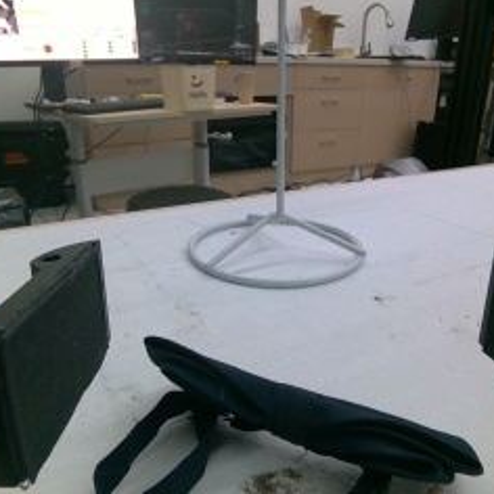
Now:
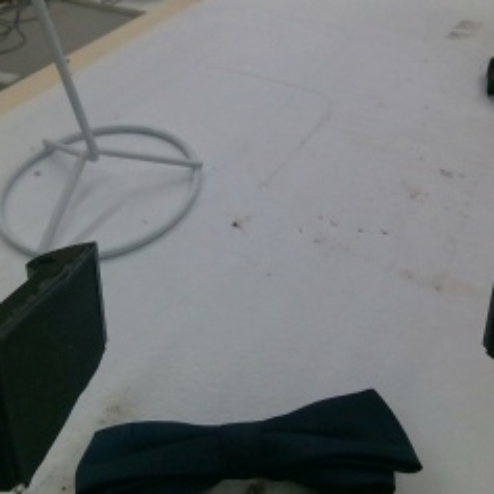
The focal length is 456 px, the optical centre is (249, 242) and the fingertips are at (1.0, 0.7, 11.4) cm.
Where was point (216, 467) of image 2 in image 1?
[264, 418]
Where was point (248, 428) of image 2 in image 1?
[306, 393]
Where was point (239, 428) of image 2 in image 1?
[293, 389]
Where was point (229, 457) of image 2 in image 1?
[278, 406]
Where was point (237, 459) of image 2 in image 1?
[285, 409]
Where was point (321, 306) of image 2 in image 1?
[436, 374]
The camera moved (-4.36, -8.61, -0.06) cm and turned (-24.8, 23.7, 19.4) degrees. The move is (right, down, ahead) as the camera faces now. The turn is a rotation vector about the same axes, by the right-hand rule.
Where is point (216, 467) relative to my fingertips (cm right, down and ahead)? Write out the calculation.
Same point in image 1: (264, 418)
Lens distortion: small
With the camera's turn undone = (264, 418) rotated by (24.8, -23.7, -19.4) degrees = (98, 235)
Parallax in y = 235 - 467 = -232 px
Pixels from centre = 235 - 242 = -7 px
Depth = (focal length * move down - pixels from centre * move ahead) / parallax = (456 * (-8.61) - (-7) * (-0.06)) / (-232) = (-3926.16 - 0.42) / (-232) = -3926.58 / (-232) = 16.9 cm
Right of the camera = (x - centre x) * depth / focal length = (216 - 249) * 16.9 / 456 = -1.2 cm
Down from the camera = (y - centre y) * depth / focal length = (467 - 242) * 16.9 / 456 = 8.3 cm
From the fingertips = (right, down, depth) - fingertips = (-1.2, 8.3, 16.9) - (1.0, 0.7, 11.4) = (-2.2, 7.6, 5.5) cm
Between the fingers? no
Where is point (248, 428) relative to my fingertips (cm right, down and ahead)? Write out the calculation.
Same point in image 1: (306, 393)
Lens distortion: small
With the camera's turn undone = (306, 393) rotated by (24.8, -23.7, -19.4) degrees = (129, 198)
Parallax in y = 198 - 428 = -230 px
Pixels from centre = 198 - 242 = -44 px
Depth = (focal length * move down - pixels from centre * move ahead) / parallax = (456 * (-8.61) - (-44) * (-0.06)) / (-230) = (-3926.16 - 2.64) / (-230) = -3928.8 / (-230) = 17.1 cm
Right of the camera = (x - centre x) * depth / focal length = (248 - 249) * 17.1 / 456 = 0.0 cm
Down from the camera = (y - centre y) * depth / focal length = (428 - 242) * 17.1 / 456 = 7.0 cm
From the fingertips = (right, down, depth) - fingertips = (0.0, 7.0, 17.1) - (1.0, 0.7, 11.4) = (-1.0, 6.3, 5.7) cm
Between the fingers? no
